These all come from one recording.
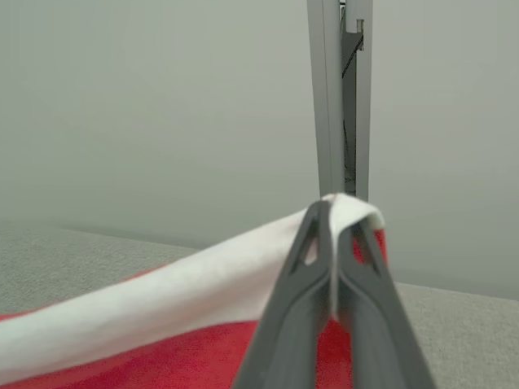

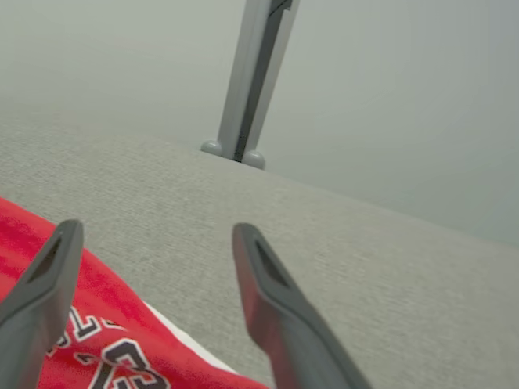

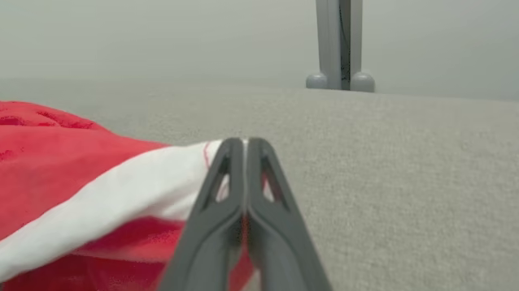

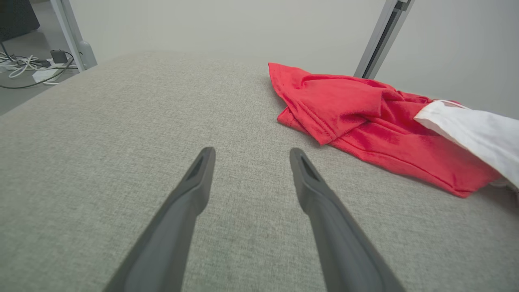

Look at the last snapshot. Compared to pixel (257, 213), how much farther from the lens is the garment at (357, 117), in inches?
2.4
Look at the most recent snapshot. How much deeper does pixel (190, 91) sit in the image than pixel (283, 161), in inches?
3.0
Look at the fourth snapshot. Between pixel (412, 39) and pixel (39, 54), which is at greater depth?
pixel (39, 54)
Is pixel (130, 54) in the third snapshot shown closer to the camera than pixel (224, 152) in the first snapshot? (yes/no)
No
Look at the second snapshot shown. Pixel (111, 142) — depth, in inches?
14.2
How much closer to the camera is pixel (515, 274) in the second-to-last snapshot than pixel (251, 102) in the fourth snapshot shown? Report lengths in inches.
2.0
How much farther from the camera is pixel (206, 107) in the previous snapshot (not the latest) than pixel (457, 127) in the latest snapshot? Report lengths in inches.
8.3
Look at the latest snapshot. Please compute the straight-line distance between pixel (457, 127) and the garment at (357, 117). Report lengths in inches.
3.6
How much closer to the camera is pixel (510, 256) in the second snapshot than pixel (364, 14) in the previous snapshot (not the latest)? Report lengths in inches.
9.6
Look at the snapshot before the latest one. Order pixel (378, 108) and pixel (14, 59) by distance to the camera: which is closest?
pixel (378, 108)
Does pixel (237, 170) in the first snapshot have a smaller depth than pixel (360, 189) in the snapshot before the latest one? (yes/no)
No
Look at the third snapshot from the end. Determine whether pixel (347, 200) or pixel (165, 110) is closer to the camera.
pixel (347, 200)
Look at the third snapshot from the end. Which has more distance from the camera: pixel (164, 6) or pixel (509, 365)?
pixel (164, 6)
